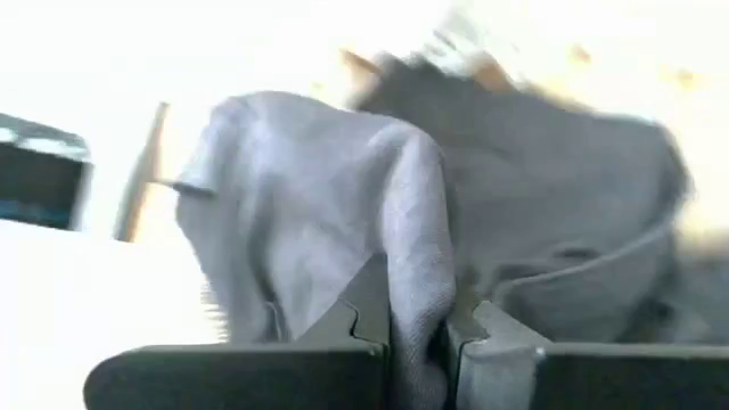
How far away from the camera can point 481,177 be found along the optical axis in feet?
0.71

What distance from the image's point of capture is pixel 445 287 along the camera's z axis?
79mm

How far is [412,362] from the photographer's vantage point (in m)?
0.07

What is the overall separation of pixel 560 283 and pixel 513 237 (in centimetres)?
3.6

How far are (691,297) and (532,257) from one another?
0.07m

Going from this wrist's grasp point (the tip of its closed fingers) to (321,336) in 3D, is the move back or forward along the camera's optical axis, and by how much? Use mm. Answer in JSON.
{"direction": "back", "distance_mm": 49}

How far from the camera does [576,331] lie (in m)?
0.17

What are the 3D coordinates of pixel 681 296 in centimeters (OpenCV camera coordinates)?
(14.8, 4.1, 17.2)

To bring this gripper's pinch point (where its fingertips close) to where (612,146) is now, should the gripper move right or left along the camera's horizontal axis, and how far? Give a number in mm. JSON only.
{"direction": "right", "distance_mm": 127}

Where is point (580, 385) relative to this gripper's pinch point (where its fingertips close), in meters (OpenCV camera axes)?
(0.010, -0.002, -0.074)

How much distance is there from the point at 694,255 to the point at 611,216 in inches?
1.56

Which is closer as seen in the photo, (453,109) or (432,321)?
(432,321)

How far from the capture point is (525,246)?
0.634ft

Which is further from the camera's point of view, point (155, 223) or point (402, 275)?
point (155, 223)

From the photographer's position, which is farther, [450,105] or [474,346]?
[450,105]

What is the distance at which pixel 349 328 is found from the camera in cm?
6.3

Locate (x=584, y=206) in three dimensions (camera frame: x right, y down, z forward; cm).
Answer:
(11.6, -0.1, 19.5)

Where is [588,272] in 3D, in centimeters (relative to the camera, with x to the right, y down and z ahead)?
(10.2, 3.0, 16.9)

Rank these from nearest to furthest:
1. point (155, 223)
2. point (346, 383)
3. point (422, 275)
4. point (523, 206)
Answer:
1. point (346, 383)
2. point (422, 275)
3. point (523, 206)
4. point (155, 223)

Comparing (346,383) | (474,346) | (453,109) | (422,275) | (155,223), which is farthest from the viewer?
(155,223)

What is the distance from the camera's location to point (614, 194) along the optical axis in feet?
0.63

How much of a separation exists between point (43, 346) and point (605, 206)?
524 millimetres

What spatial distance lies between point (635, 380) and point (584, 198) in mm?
187

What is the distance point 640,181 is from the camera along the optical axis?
0.628ft

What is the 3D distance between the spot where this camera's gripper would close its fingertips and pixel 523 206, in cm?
12.1

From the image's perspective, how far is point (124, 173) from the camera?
0.45m
